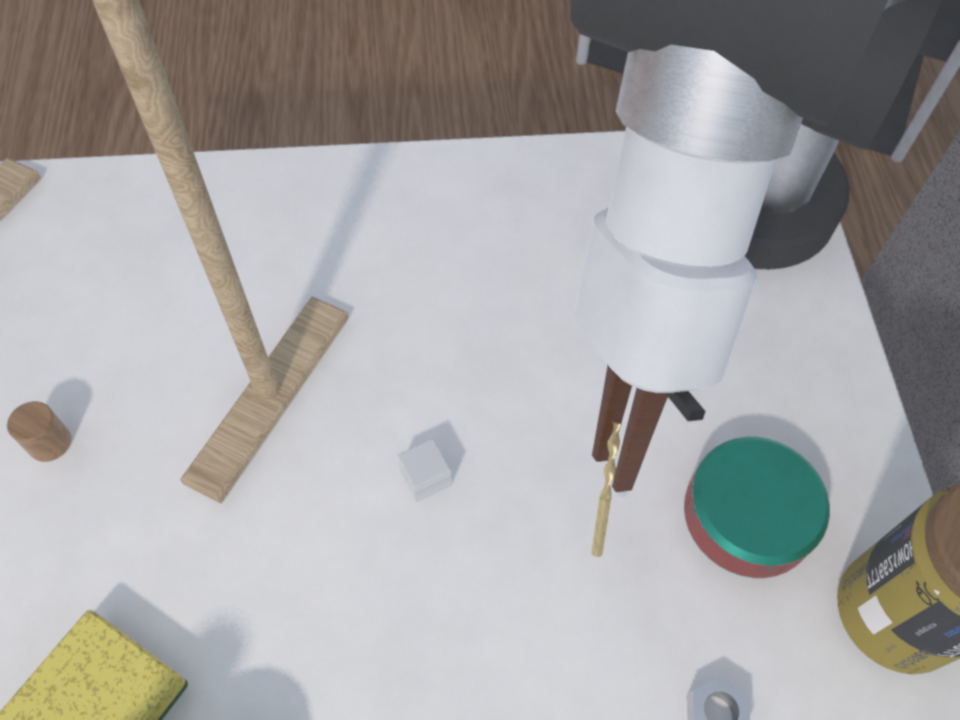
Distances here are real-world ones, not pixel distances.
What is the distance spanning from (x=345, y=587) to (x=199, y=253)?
227mm

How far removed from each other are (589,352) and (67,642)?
1.245 ft

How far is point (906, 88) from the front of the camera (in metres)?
1.703

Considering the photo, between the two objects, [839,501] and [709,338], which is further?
[839,501]

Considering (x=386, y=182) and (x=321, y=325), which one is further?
(x=386, y=182)

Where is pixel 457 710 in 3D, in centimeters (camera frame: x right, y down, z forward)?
(-1.3, 20.5, 54.5)

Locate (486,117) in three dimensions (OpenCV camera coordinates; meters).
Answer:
(0.012, -0.431, 1.657)

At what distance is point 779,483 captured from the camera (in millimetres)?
581

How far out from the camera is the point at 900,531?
50.2 cm

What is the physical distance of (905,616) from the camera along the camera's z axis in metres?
0.499

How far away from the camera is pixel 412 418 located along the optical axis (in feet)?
2.091

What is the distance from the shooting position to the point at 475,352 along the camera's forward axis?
2.178 ft

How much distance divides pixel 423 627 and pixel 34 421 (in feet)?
0.916

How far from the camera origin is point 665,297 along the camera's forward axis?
0.396 metres

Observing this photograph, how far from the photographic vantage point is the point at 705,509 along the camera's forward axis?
0.572 m

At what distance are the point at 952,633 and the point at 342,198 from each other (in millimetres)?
507
